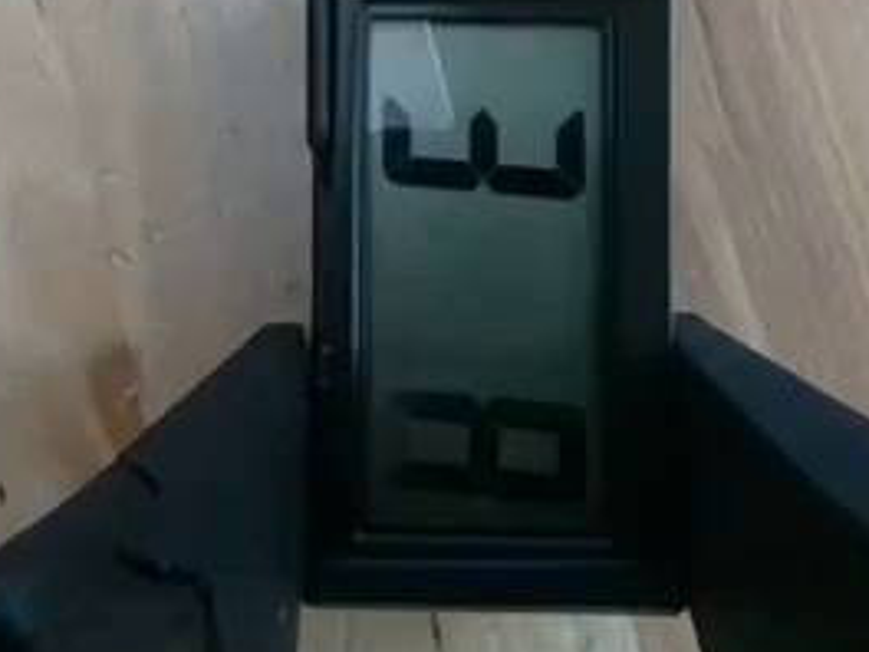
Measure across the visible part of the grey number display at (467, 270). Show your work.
Actual size ≈ 3.1 cm
Opposite edges: (314, 270), (669, 270)
Size in pixels = 669 − 314 = 355 px
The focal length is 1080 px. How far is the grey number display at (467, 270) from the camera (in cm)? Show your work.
Distance from the camera = focal length × actual size / size in pixels = 1080 × 3.1 / 355 = 9.4 cm
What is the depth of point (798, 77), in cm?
10.6
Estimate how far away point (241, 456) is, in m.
0.075
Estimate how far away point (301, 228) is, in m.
0.105
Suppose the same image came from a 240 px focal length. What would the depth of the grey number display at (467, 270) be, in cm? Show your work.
Distance from the camera = focal length × actual size / size in pixels = 240 × 3.1 / 355 = 2.1 cm
